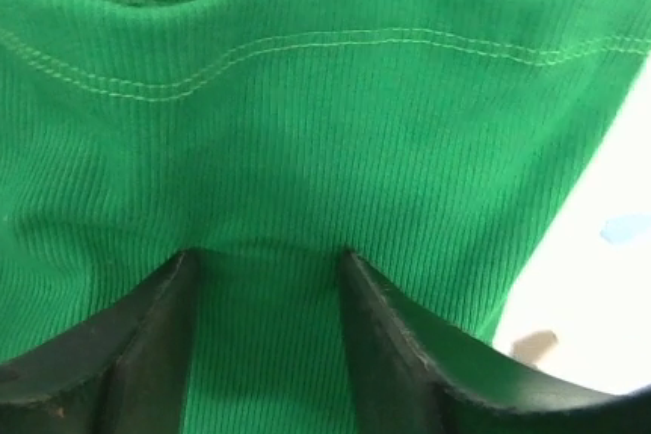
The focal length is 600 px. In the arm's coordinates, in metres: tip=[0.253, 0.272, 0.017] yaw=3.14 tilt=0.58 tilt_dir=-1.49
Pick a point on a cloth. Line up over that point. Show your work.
Cloth: pixel (80, 55)
Going straight down, the gripper lands at: (266, 268)
Gap right in the picture ≈ -0.034 m
Gap up in the picture ≈ 0.054 m
Picture right, in the arm's axes = (cos(yaw), sin(yaw)) = (cos(3.14), sin(3.14)) = (-1.000, 0.002)
Picture up, in the arm's axes = (-sin(yaw), cos(yaw)) = (-0.002, -1.000)
Move = gap right × picture right + gap up × picture up = -0.034 × (-1.000, 0.002) + 0.054 × (-0.002, -1.000) = (0.034, -0.054) m
Goal = tip + move = (0.253, 0.272) + (0.034, -0.054) = (0.287, 0.218) m
Length of the move = √(0.034² + (-0.054)²) = 0.064 m
Lined up before the move (within 0.02 m)? 0.064 ≥ 0.02, so no
